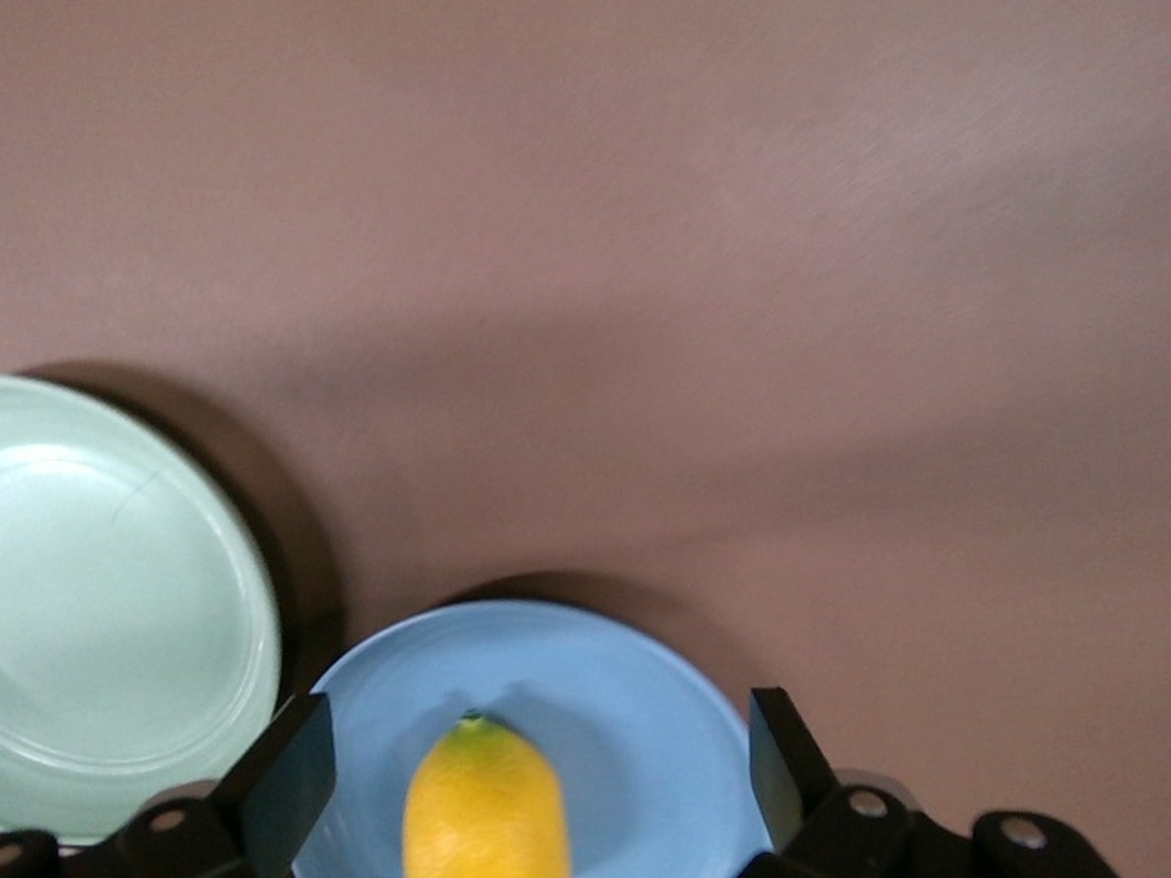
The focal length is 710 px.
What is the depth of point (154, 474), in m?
0.270
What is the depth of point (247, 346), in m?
0.268
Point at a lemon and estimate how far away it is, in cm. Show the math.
Position in the image: (487, 802)
Opposite edges: (407, 797), (560, 797)
Apparent size = 560 − 407 = 153 px
Real size ≈ 5.7 cm
Depth = focal length × real size ÷ apparent size = 710 × 5.7 ÷ 153 = 26.5 cm
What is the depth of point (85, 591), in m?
0.288
